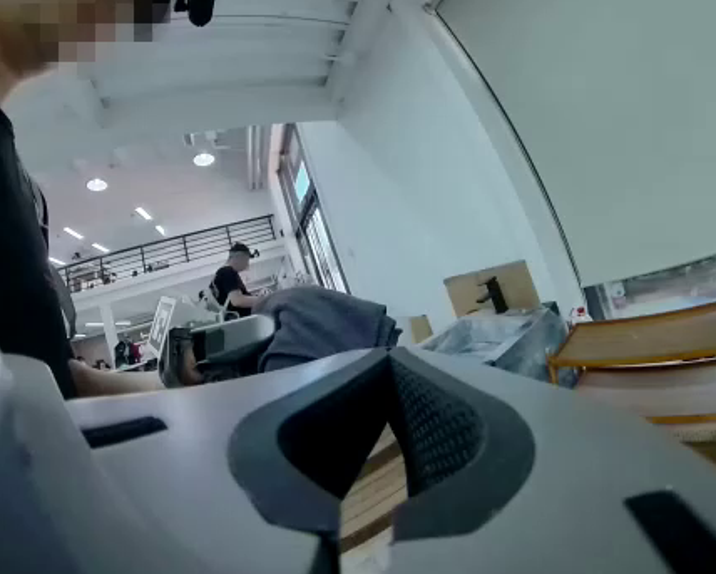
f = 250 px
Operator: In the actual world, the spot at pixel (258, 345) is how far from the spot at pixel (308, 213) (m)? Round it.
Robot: ~4.7 m.
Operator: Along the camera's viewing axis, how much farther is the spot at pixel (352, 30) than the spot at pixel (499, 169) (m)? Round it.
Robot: ~0.3 m.
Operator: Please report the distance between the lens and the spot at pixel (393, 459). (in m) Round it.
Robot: ~1.4 m.
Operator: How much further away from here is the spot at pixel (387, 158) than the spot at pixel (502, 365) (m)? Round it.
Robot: ~0.9 m.
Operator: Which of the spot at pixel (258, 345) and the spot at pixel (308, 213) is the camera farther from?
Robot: The spot at pixel (308, 213).
